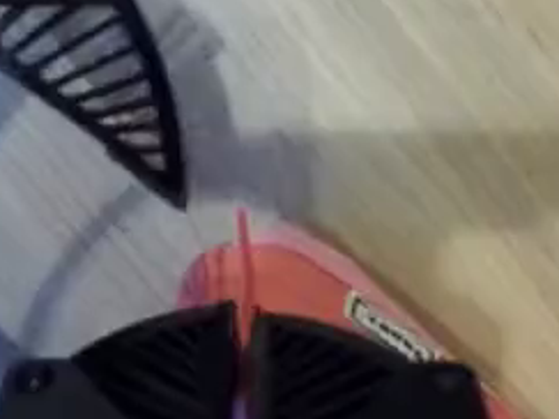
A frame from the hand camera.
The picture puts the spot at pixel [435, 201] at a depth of 31.8 centimetres.
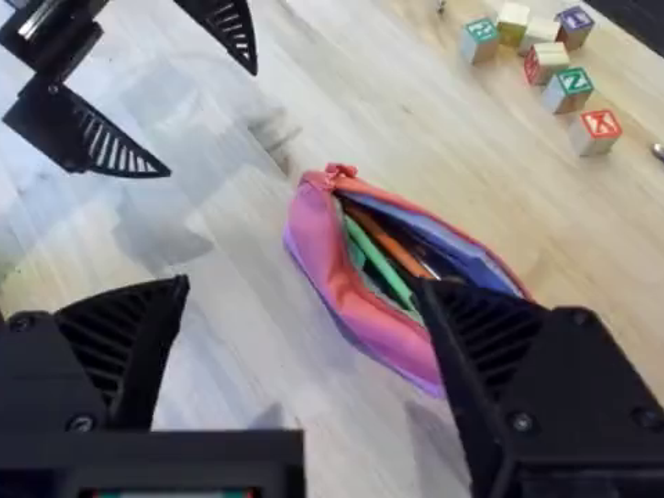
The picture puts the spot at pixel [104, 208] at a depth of 48.4 centimetres.
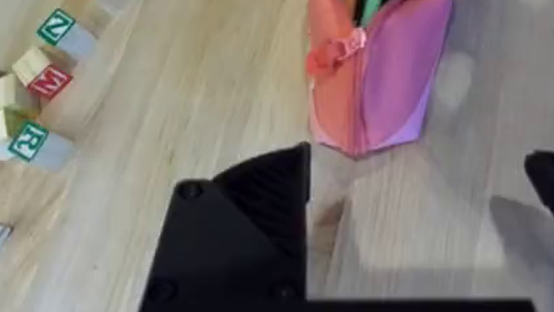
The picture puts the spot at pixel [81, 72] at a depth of 44.9 centimetres.
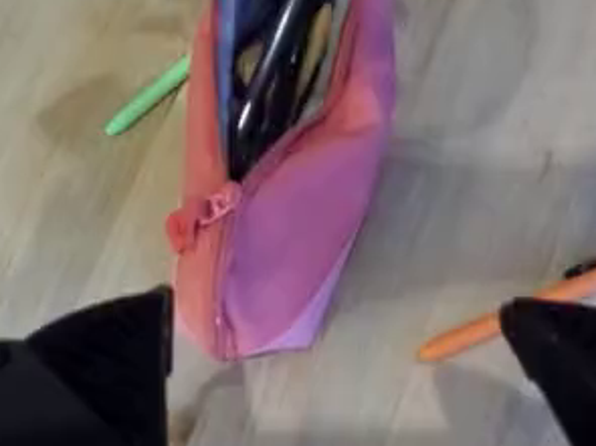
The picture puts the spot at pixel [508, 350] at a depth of 38.6 centimetres.
